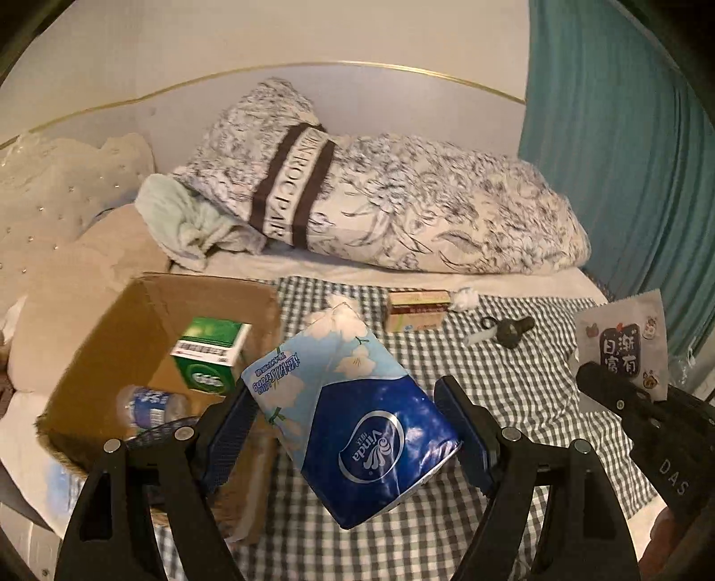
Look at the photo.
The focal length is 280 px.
**Question:** Depth check: which is nearer the camera, point (346, 499) or point (551, 380)?
**Answer:** point (346, 499)

**Question:** Can you measure point (415, 174) to point (551, 380)?
**Answer:** 55.2 cm

**Question:** Point (415, 174) is how far from the camera?
**Answer:** 61.1 cm

**Question:** Taking point (195, 439) as the closer one, how much farther is point (568, 329)?
**Answer:** 40.6 cm

**Question:** Guess how far point (331, 108) is from the lens.
**Answer:** 101.9 cm

**Question:** How far back from the lens is point (295, 302)?
**Answer:** 51.5 cm

**Question:** How far do you reckon point (295, 302) is from point (346, 499)?
**Answer:** 45.9 cm

**Question:** How distant is point (568, 329) from point (195, 439)?
**Answer:** 68.0 cm

